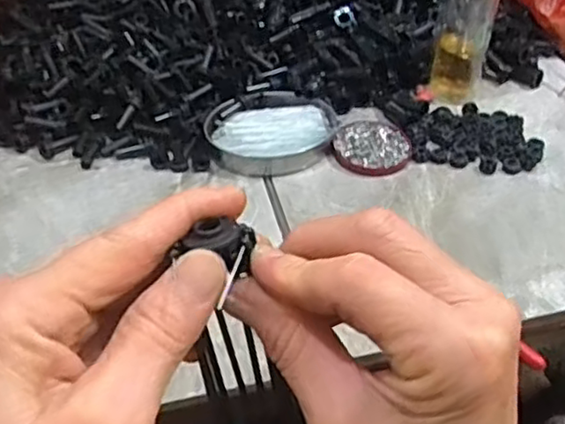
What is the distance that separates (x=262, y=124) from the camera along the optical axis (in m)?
0.70

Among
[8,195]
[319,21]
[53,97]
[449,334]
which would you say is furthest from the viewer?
[319,21]

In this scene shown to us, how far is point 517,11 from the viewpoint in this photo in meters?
0.86

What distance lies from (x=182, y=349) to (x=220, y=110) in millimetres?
519

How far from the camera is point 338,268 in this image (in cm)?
20.3

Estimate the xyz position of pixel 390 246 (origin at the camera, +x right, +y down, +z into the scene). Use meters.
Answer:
(0.035, 0.011, 0.207)

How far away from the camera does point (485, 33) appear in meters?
0.72

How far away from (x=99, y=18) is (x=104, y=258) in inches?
26.10

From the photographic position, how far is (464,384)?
0.18 meters

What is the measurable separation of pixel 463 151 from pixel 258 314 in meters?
0.51

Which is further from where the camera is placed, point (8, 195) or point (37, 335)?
point (8, 195)

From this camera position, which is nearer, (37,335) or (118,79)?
(37,335)

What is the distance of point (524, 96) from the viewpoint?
2.554 ft

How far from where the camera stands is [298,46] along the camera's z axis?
773 mm

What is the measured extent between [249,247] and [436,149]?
0.50 metres

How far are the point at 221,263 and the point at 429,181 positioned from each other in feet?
1.57

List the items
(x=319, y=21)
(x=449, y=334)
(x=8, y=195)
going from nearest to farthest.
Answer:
(x=449, y=334)
(x=8, y=195)
(x=319, y=21)

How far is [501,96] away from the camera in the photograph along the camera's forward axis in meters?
0.79

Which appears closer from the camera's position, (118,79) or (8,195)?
(8,195)

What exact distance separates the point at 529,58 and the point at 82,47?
526 millimetres

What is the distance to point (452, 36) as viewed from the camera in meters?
0.75

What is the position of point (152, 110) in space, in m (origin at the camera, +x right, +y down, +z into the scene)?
(-0.128, -0.103, 0.694)

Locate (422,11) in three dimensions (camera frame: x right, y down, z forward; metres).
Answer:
(0.189, -0.268, 0.869)
